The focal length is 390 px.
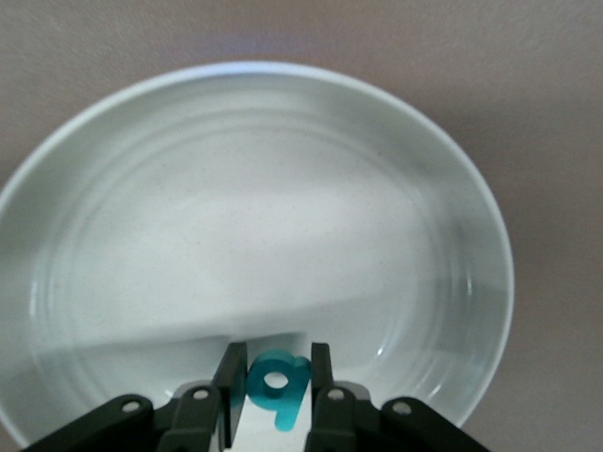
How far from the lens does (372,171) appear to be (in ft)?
0.472

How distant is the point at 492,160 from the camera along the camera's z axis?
0.158 meters

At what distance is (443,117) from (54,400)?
0.189m

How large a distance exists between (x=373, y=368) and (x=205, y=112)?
132mm

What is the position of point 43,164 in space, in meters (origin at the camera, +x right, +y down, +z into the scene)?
(-0.077, -0.018, 0.115)

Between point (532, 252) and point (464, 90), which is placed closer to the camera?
point (464, 90)

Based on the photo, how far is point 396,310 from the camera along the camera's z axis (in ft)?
0.554

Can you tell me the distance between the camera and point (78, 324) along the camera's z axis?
0.499 ft

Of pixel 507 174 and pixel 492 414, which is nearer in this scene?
pixel 507 174

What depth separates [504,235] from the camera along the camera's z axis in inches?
5.54

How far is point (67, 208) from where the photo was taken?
131mm

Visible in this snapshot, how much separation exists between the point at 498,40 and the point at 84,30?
147mm

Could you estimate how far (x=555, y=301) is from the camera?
18.5 cm

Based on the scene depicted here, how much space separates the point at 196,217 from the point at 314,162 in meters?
0.049

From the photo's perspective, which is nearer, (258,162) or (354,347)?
(258,162)

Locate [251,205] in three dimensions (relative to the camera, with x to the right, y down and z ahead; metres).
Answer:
(-0.019, -0.008, 0.148)

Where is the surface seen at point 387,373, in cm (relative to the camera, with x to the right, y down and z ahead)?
(4.0, 6.9, 17.8)

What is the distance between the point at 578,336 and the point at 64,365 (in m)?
0.240

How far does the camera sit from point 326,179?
5.75 inches

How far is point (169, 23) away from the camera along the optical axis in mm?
129

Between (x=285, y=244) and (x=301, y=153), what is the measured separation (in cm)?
3.7

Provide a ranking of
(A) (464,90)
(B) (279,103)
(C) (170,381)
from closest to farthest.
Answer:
(B) (279,103) < (A) (464,90) < (C) (170,381)

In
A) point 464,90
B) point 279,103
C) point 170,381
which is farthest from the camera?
point 170,381
